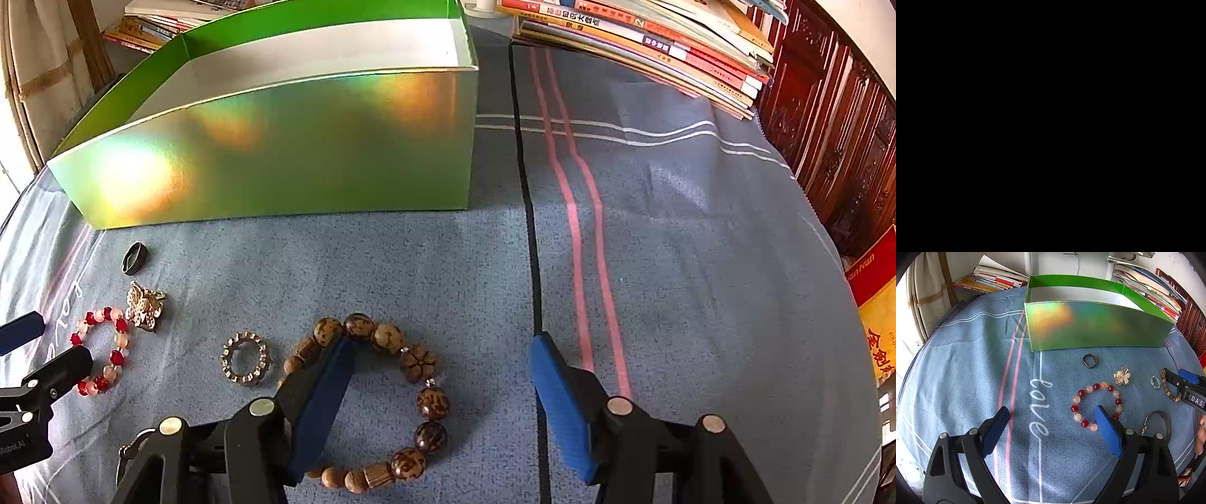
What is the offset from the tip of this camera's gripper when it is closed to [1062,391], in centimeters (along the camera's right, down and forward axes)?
(1.4, -1.7, 0.4)

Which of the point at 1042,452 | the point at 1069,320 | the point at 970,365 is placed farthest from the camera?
the point at 970,365

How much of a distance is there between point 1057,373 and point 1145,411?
130mm

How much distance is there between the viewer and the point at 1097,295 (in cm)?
26.9

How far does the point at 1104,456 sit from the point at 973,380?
0.187 metres

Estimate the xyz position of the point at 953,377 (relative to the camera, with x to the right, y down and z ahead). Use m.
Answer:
(-0.157, 0.004, 0.145)

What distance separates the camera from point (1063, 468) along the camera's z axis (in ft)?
0.286

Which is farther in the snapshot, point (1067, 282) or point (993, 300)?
point (993, 300)

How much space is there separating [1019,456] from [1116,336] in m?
0.197

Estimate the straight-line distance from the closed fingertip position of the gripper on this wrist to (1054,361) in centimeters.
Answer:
6.0

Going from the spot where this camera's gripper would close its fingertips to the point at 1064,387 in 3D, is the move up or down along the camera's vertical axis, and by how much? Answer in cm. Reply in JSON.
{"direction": "up", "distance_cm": 2.1}

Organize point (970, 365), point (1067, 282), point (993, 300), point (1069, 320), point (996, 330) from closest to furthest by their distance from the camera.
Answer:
point (1069, 320) < point (970, 365) < point (996, 330) < point (1067, 282) < point (993, 300)

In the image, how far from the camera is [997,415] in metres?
0.092

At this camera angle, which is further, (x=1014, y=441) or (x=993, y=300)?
(x=993, y=300)

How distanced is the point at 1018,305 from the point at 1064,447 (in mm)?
314

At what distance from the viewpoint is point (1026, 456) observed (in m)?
0.094

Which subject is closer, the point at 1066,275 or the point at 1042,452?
the point at 1042,452

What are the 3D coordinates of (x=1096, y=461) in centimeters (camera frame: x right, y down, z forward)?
(4.5, 8.5, 8.9)

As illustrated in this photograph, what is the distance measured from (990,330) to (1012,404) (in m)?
0.159

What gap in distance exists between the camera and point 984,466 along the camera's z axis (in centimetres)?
4.0

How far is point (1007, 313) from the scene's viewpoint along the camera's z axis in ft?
0.788

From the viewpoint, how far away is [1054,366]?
0.153m

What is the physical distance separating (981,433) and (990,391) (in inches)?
2.96

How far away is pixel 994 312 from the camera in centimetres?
25.2

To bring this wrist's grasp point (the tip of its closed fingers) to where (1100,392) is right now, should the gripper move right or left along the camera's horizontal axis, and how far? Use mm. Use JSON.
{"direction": "right", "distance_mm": 59}

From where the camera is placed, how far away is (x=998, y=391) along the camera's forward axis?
0.133 metres

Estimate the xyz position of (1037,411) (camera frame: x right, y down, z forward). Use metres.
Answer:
(-0.013, 0.037, 0.122)
